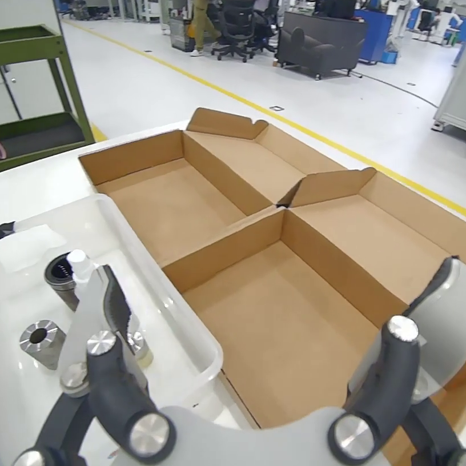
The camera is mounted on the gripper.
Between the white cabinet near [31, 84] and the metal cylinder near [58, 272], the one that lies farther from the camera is the white cabinet.
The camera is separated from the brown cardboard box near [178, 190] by 53.9 centimeters.
